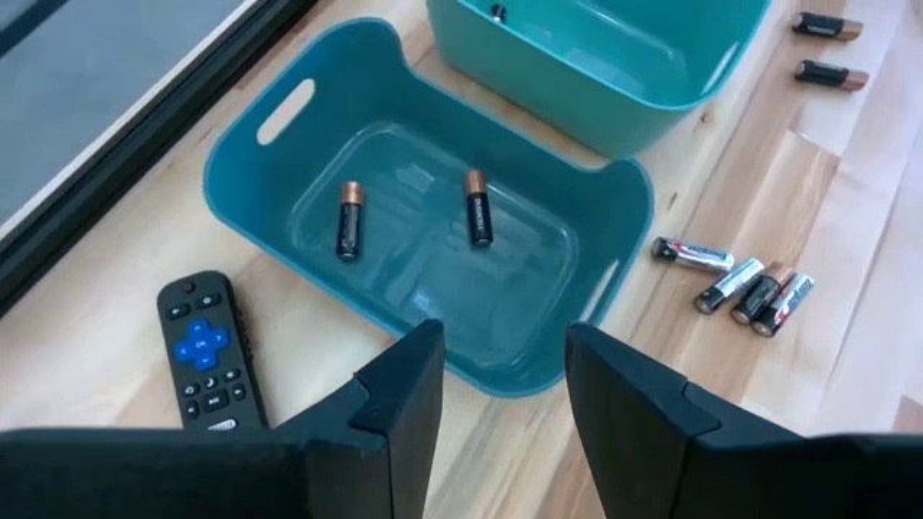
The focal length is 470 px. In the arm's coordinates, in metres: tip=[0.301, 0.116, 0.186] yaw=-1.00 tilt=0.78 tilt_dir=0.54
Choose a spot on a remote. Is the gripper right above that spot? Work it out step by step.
Remote: pixel (206, 353)
Spot straight below the gripper: (475, 424)
Error right in the image ≈ -0.148 m
Error up in the image ≈ 0.032 m
Image right, in the arm's axes = (cos(yaw), sin(yaw)) = (cos(-1.00), sin(-1.00)) = (0.540, -0.841)
Image up, in the arm's axes = (-sin(yaw), cos(yaw)) = (0.841, 0.540)
Move = error right × image right + error up × image up = -0.148 × (0.540, -0.841) + 0.032 × (0.841, 0.540) = (-0.053, 0.142) m
Goal = tip + move = (0.301, 0.116) + (-0.053, 0.142) = (0.248, 0.258) m
Distance to move = √((-0.053)² + 0.142²) = 0.152 m
Lined up (within 0.02 m)? 0.152 ≥ 0.02, so no
